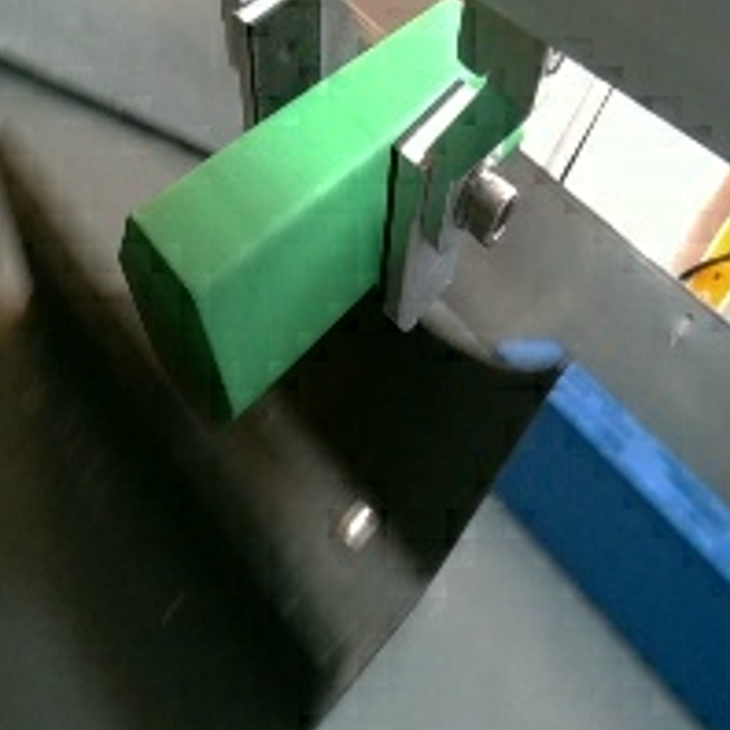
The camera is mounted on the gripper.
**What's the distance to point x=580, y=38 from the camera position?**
Point x=580, y=38 has a depth from the camera of 6.6 cm.

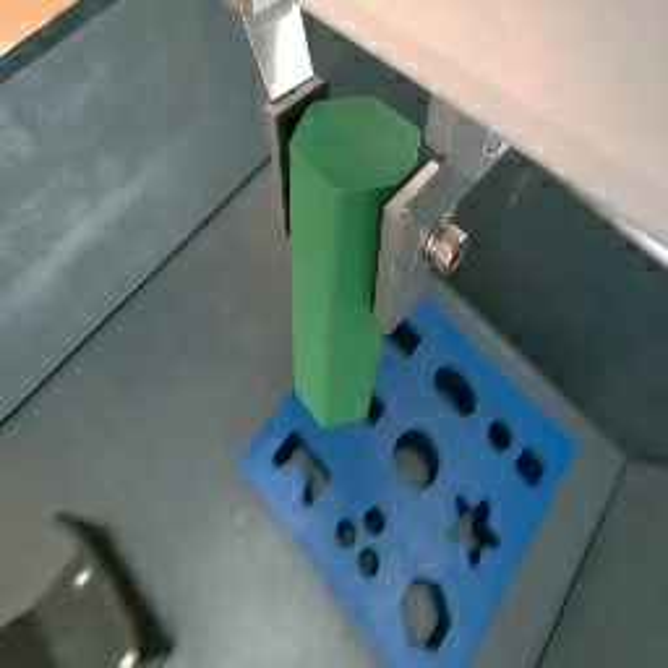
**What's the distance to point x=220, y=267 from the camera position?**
Point x=220, y=267 has a depth from the camera of 51.2 cm.

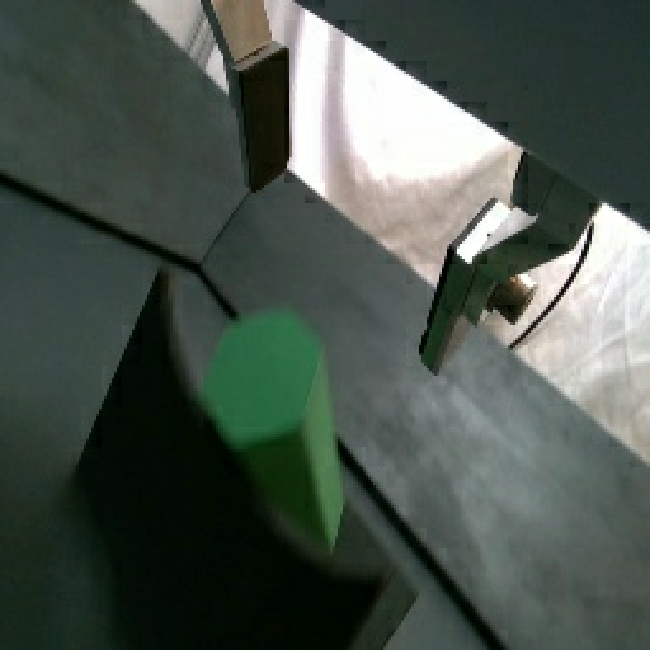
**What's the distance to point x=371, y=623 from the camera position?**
Point x=371, y=623 has a depth from the camera of 18.2 cm.

